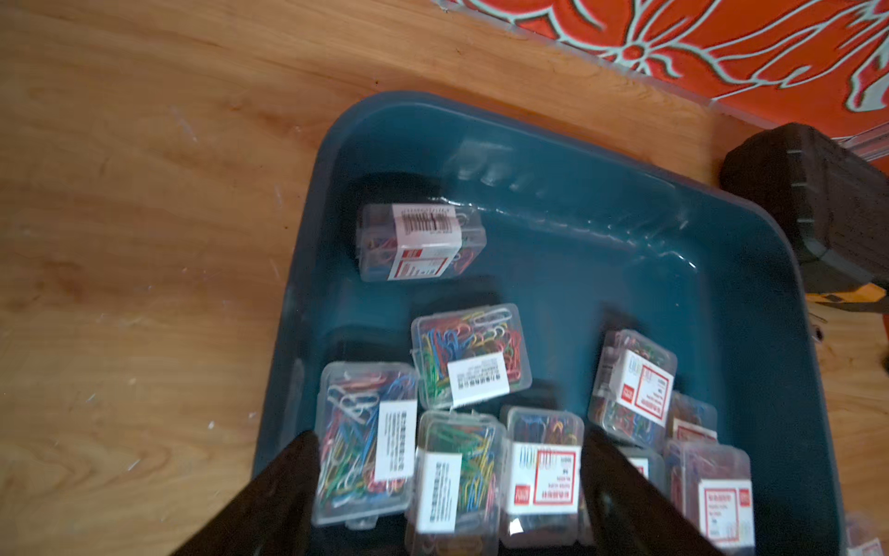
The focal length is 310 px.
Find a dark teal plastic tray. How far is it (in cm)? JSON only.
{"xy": [618, 246], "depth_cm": 27.4}
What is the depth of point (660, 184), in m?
0.22
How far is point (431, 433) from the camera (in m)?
0.18
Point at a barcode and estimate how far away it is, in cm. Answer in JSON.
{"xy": [430, 221], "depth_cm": 17.2}
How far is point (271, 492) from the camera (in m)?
0.07
